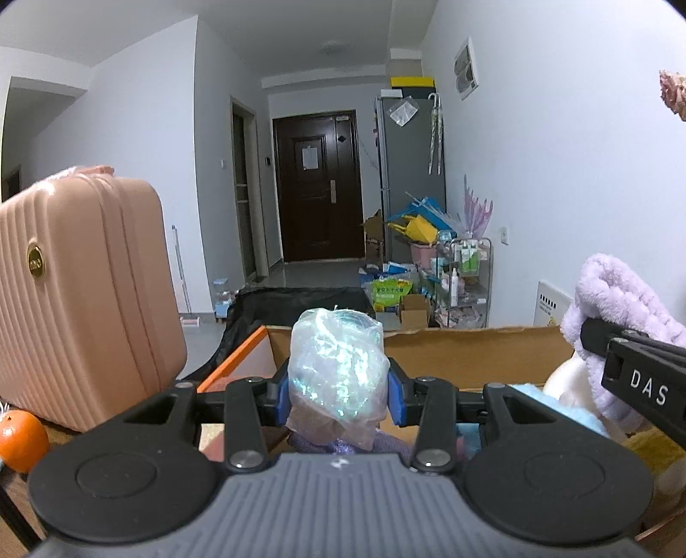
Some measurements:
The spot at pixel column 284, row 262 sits 4.7 meters from the camera.
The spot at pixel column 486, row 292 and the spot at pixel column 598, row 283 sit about 1.8 meters from each other.
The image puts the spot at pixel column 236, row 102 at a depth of 2.9 meters.
